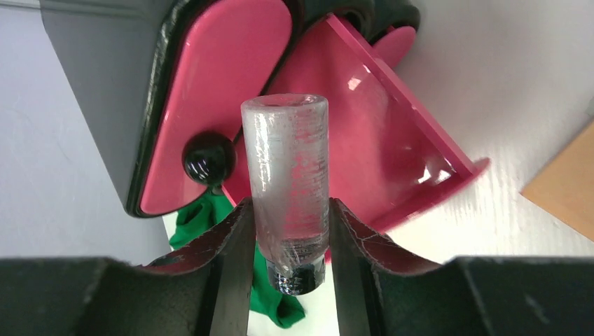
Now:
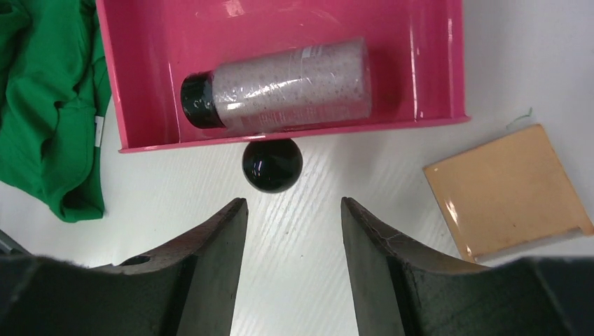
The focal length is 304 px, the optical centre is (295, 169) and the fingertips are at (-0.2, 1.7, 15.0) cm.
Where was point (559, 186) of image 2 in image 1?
out of view
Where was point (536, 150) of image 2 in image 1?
out of view
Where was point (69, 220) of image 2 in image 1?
[286, 326]
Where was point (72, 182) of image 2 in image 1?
[276, 299]
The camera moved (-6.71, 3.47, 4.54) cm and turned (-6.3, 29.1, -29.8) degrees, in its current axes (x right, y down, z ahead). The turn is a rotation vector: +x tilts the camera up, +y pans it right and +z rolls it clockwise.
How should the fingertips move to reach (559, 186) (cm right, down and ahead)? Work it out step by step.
In image 1: out of view, so can't triangulate
Estimated depth ≈ 16.6 cm
Right of the camera ≈ 14.6 cm
Down from the camera ≈ 1.0 cm
From the fingertips = (right, down, depth) − fingertips = (14.6, 1.0, 16.6) − (-0.2, 1.7, 15.0) = (14.8, -0.7, 1.6) cm
Would closing now pinch that exact spot? no
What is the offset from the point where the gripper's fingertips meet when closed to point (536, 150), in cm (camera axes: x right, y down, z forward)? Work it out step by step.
In image 1: out of view, so can't triangulate
Estimated depth ≈ 17.0 cm
Right of the camera = (x − centre x) × depth / focal length = (536 − 295) × 17.0 / 304 = 13.5 cm
Down from the camera = (y − centre y) × depth / focal length = (150 − 169) × 17.0 / 304 = -1.1 cm
From the fingertips = (right, down, depth) − fingertips = (13.5, -1.1, 17.0) − (-0.2, 1.7, 15.0) = (13.7, -2.8, 2.0) cm
Would closing now pinch that exact spot? no
